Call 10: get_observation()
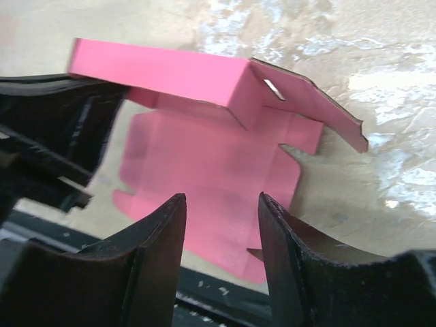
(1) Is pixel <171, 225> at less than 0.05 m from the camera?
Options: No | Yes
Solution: No
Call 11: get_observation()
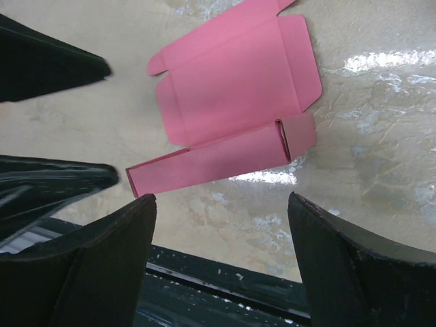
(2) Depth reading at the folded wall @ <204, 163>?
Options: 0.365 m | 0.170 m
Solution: 0.170 m
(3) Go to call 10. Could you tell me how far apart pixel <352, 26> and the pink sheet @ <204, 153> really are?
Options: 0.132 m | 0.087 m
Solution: 0.132 m
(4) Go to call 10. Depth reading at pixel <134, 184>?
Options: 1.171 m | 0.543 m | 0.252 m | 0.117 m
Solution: 0.252 m
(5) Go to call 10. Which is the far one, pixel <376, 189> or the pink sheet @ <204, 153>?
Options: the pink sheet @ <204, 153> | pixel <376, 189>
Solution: the pink sheet @ <204, 153>
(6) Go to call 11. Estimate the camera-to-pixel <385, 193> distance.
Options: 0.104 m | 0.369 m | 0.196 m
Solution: 0.196 m
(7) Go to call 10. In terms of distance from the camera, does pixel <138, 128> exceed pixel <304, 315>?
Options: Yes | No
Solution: Yes
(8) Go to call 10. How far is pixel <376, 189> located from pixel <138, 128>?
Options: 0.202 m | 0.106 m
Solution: 0.202 m
